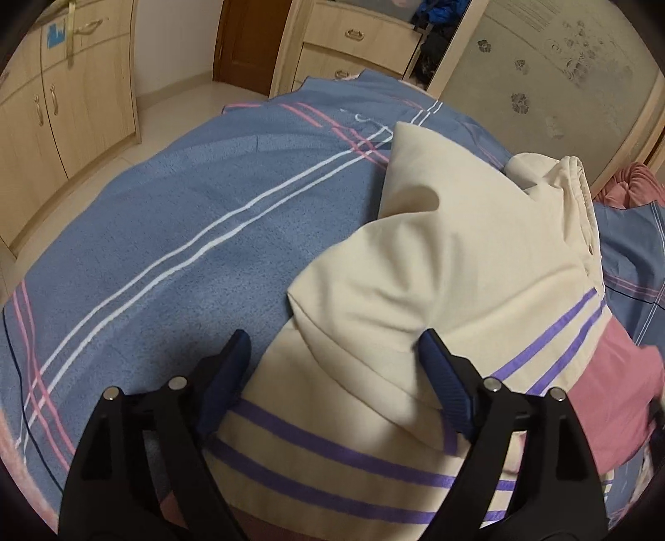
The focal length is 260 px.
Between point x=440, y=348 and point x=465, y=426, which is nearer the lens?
point x=465, y=426
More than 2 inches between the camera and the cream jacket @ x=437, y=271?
yes
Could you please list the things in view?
A cream and purple striped cloth item, a blue cover, pink fabric, wooden cabinets, drawers, a brown door and gripper fingers.
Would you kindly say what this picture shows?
It shows a gripper over a crumpled cream cloth item with purple stripes, resting on a blue cover in a room with light wooden furniture.
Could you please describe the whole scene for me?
A cream piece of fabric with purple stripes lies crumpled on a blue cover with white and pink lines, with some pink fabric beside it. Dark gripper fingers reach in from the bottom of the view. Light wooden cabinets and drawers stand in the background on a pale floor.
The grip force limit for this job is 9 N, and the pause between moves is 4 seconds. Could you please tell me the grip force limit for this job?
It is 9 N.
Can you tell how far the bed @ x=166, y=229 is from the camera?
5.5 inches
